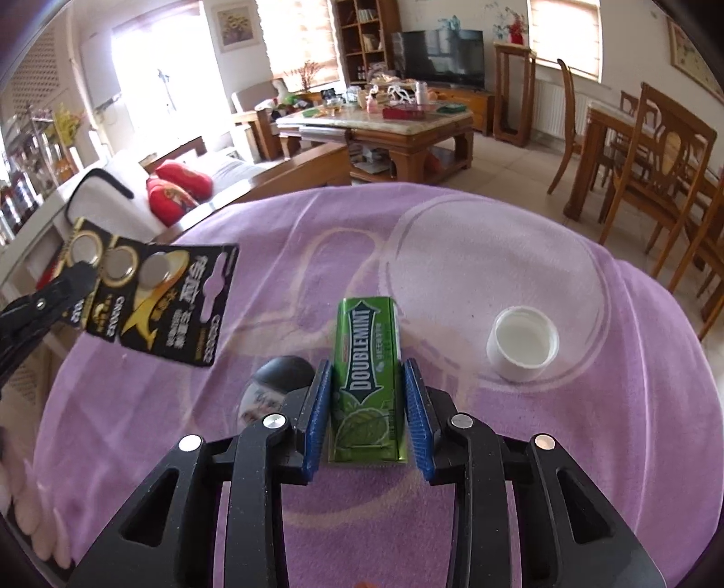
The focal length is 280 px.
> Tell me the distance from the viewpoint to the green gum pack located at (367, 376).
Approx. 11.3 cm
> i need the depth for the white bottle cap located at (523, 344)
Approx. 12.0 cm
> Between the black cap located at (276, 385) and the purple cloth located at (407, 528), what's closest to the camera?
The purple cloth
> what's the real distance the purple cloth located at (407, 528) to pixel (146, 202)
Approx. 108.9 cm
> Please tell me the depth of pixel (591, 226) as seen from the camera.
Approx. 130.9 cm
